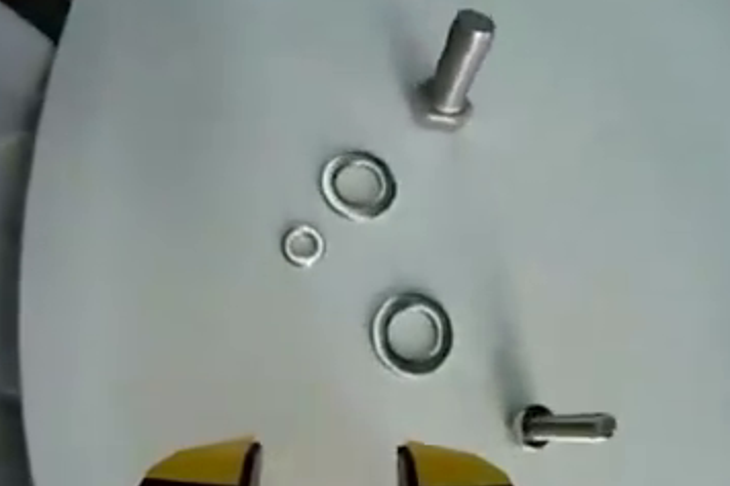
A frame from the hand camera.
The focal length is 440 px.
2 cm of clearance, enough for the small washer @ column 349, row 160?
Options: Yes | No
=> No
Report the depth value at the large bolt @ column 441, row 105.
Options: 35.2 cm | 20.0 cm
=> 20.0 cm
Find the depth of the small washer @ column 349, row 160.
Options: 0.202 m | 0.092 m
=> 0.202 m
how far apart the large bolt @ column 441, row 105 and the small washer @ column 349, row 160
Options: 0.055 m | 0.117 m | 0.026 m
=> 0.055 m
